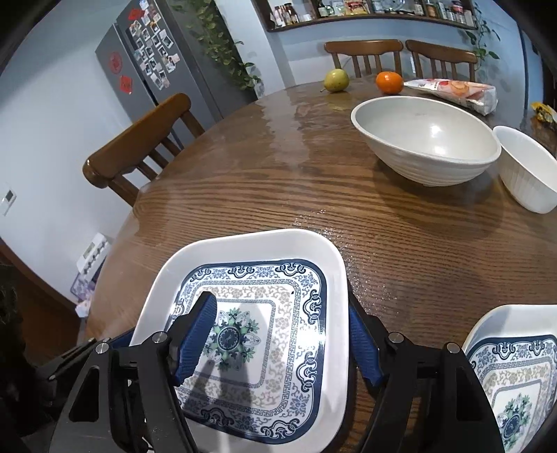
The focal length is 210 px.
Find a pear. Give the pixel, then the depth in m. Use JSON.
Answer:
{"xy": [336, 80], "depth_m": 0.371}

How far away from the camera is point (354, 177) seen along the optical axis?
19.1 centimetres

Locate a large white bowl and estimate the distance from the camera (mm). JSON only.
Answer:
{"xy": [424, 146], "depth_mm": 173}

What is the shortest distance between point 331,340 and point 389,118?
0.214 metres

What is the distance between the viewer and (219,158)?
0.322 metres

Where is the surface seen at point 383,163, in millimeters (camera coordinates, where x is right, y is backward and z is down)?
(110, -192, -77)

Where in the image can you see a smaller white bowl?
(529, 171)

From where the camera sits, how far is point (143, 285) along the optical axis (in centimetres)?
19.0

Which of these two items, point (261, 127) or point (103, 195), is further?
point (103, 195)

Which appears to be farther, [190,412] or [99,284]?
[99,284]

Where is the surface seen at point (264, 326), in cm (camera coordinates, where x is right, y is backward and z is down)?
(-0.7, -12.3, 5.4)

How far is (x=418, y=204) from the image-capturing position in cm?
14.8

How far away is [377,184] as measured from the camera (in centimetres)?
17.6

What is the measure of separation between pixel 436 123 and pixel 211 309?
26.5 centimetres

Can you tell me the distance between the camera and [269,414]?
89mm

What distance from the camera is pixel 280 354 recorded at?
4.31 inches

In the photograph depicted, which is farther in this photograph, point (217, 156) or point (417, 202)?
point (217, 156)

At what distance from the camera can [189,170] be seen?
33.4 centimetres

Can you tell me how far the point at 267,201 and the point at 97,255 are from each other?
1.453 meters

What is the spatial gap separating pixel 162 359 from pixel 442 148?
0.896 feet

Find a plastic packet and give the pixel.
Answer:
[452,91]
